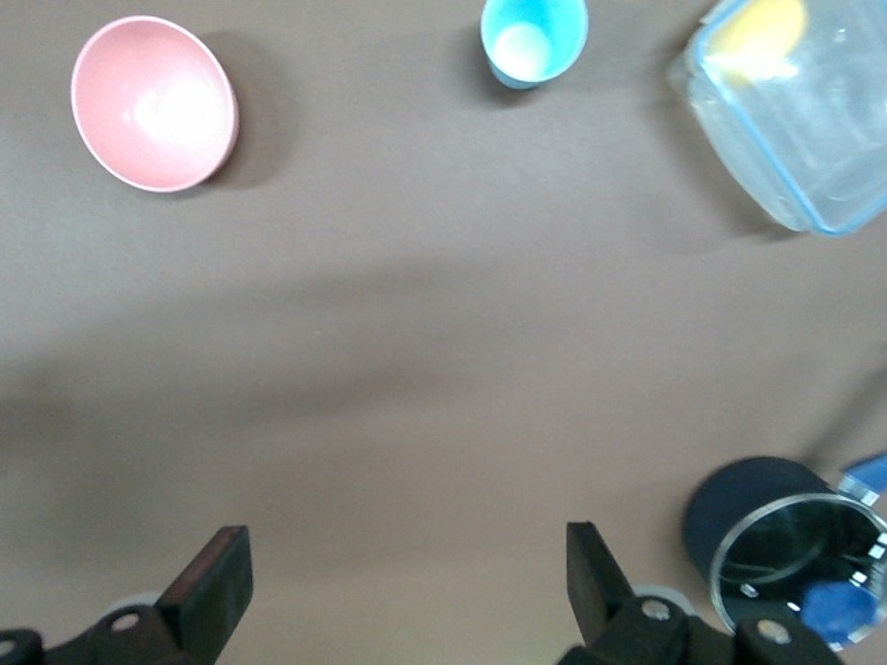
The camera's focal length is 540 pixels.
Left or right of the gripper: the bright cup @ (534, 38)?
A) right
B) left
A
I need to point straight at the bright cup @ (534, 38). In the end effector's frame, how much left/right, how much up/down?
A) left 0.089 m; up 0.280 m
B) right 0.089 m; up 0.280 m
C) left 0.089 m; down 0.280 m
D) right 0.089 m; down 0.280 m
B
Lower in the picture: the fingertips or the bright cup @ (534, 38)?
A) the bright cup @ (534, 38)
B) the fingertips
B
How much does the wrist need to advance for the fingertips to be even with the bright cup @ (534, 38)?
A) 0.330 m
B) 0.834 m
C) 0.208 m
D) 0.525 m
A
